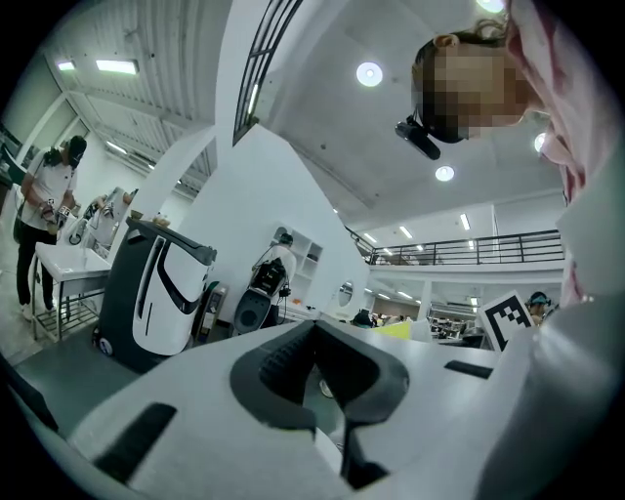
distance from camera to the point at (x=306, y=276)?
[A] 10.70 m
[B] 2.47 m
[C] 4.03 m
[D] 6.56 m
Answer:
B
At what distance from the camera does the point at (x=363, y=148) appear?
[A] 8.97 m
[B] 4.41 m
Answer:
B
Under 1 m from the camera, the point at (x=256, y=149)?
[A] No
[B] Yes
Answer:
A
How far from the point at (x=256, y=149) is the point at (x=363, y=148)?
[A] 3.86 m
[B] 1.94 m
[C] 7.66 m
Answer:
A
